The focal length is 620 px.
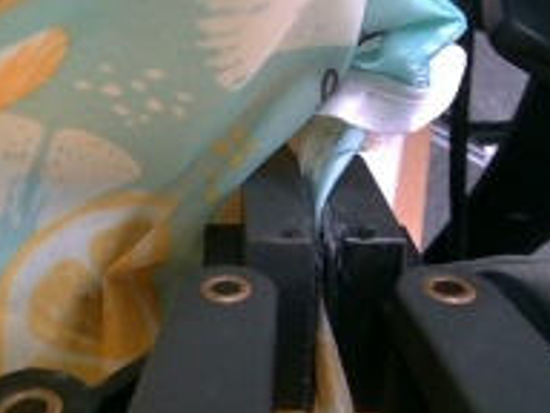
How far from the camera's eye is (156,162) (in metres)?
0.108

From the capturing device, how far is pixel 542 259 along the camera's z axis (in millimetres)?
362

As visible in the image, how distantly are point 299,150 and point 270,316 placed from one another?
5.2 cm

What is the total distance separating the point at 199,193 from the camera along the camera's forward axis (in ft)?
0.383

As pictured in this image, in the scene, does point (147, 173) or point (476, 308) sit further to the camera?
point (147, 173)

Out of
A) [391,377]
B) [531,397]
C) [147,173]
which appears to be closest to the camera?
[531,397]

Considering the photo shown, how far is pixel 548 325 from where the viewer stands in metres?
0.354

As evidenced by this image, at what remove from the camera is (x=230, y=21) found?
96 millimetres

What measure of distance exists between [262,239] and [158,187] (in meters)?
0.036

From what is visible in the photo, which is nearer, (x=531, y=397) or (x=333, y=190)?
(x=531, y=397)

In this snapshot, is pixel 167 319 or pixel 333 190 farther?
pixel 333 190

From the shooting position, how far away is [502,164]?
391 millimetres

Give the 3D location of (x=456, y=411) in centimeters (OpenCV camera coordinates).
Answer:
(1.8, 2.0, 6.3)

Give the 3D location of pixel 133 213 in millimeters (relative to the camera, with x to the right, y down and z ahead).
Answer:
(-27, 1, 117)

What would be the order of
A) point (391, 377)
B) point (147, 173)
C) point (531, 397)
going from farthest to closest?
point (147, 173), point (391, 377), point (531, 397)

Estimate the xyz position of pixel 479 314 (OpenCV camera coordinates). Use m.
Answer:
(0.023, 0.012, 0.072)

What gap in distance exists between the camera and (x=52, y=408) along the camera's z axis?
0.198ft

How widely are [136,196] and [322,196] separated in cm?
3.6

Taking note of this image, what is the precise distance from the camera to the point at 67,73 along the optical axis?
0.306 feet

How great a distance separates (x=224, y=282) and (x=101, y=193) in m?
0.044

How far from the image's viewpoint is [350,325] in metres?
0.090

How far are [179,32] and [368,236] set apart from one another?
0.041 m
